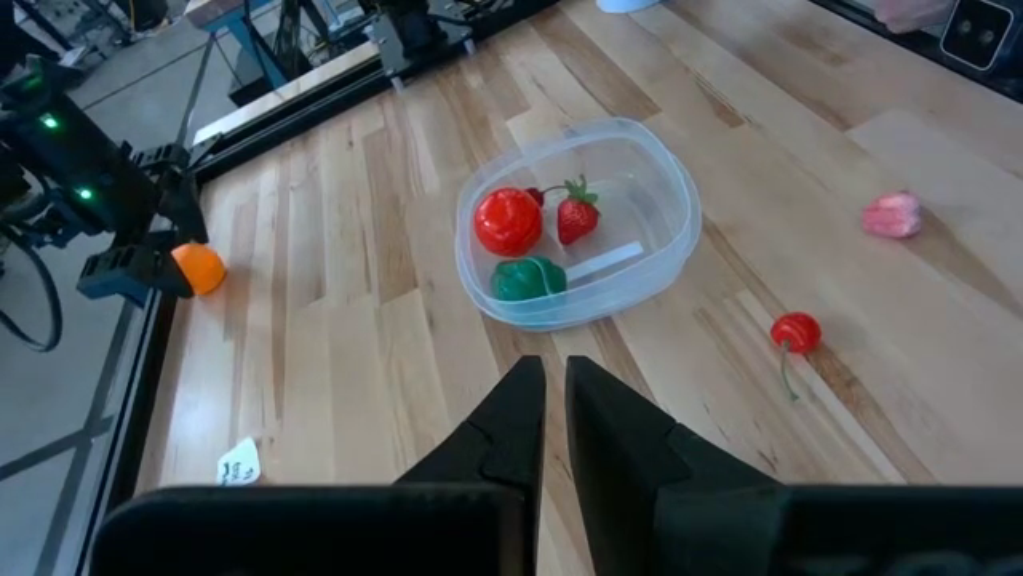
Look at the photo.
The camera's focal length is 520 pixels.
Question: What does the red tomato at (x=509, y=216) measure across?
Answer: 5.2 cm.

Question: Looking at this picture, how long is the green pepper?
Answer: 5.2 cm.

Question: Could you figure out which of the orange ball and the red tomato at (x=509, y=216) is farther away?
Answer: The orange ball.

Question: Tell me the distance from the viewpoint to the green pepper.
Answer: 35.6 cm.

